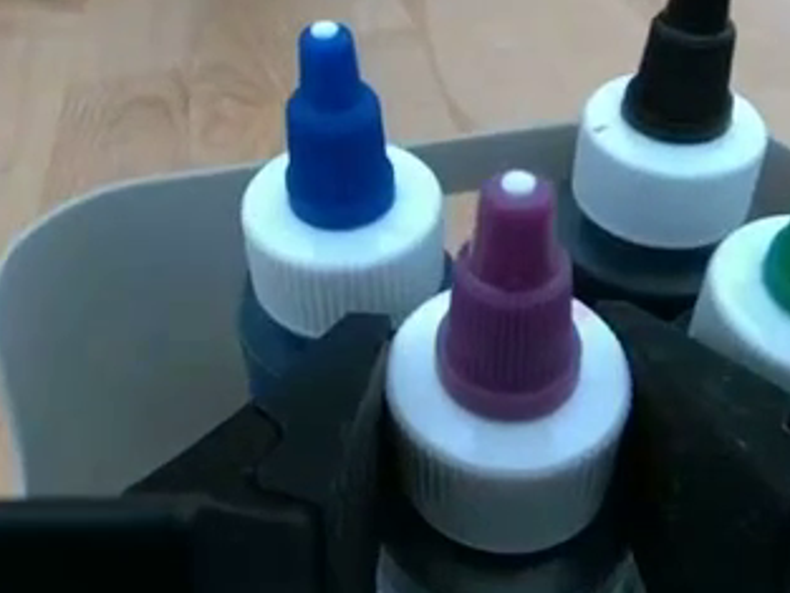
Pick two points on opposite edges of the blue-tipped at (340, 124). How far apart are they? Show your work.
Physical size ≈ 1.1 cm
Endpoints: (286, 124), (382, 124)
Size in the image = 382 - 286 = 96 px
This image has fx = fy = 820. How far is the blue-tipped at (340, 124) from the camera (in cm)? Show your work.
Depth = focal length × physical size / size in the image = 820 × 1.1 / 96 = 9.4 cm
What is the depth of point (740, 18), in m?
0.328
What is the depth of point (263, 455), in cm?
6.5
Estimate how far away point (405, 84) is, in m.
0.297
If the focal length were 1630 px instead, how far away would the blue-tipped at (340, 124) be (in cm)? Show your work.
Depth = focal length × physical size / size in the image = 1630 × 1.1 / 96 = 18.7 cm
